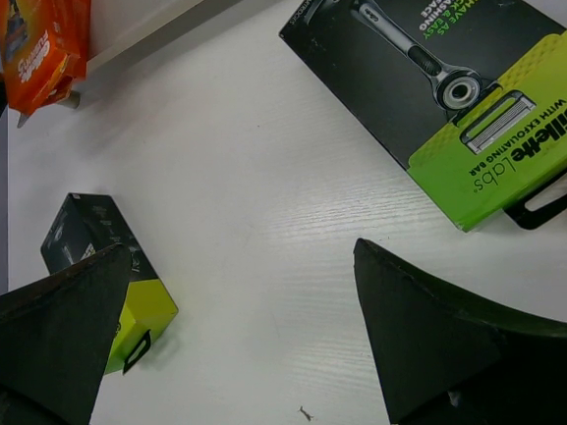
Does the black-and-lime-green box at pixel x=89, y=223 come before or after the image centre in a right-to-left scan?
after
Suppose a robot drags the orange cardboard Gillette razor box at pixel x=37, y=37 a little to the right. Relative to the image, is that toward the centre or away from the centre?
toward the centre
